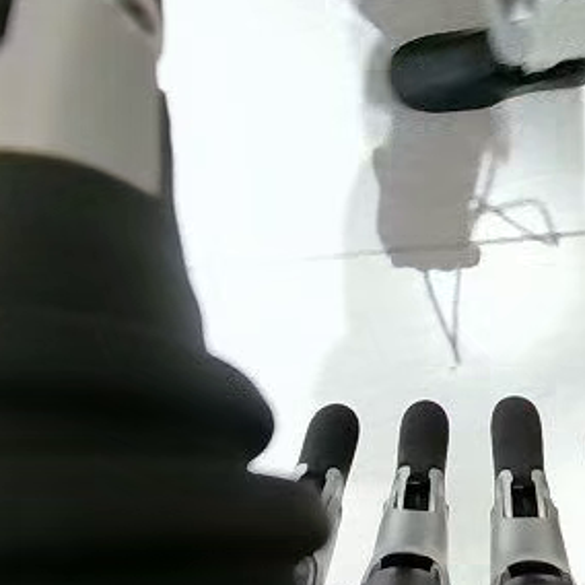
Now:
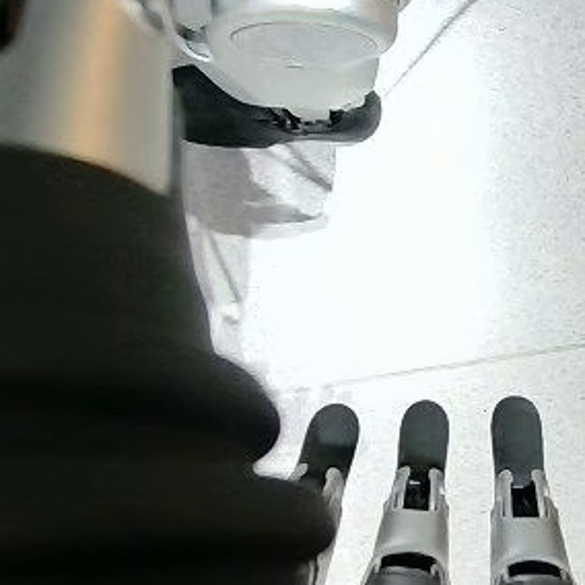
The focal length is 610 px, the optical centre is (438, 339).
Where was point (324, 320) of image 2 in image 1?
[212, 243]
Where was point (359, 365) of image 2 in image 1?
[246, 290]
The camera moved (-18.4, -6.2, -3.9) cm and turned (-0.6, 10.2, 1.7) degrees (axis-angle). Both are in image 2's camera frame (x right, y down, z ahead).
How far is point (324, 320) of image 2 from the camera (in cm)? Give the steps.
Same point in image 1: (212, 243)
Lens distortion: small
With the camera's turn undone = (212, 243) rotated by (0.6, -10.2, -1.7) degrees = (74, 237)
Disparity in x = 74 - 324 = -250 px
Pixels from centre = 74 - 438 = -364 px
Depth = (focal length × move right - pixels from centre × move ahead) / disparity = (610 × (-18.4) - (-364) × (-3.9)) / (-250) = (-11224 - 1419.6) / (-250) = -12643.6 / (-250) = 50.6 cm
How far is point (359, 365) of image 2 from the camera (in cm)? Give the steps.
Same point in image 1: (246, 290)
Lens distortion: small
With the camera's turn undone = (246, 290) rotated by (0.6, -10.2, -1.7) degrees = (116, 287)
Disparity in x = 116 - 359 = -243 px
Pixels from centre = 116 - 438 = -322 px
Depth = (focal length × move right - pixels from centre × move ahead) / disparity = (610 × (-18.4) - (-322) × (-3.9)) / (-243) = (-11224 - 1255.8) / (-243) = -12479.8 / (-243) = 51.4 cm
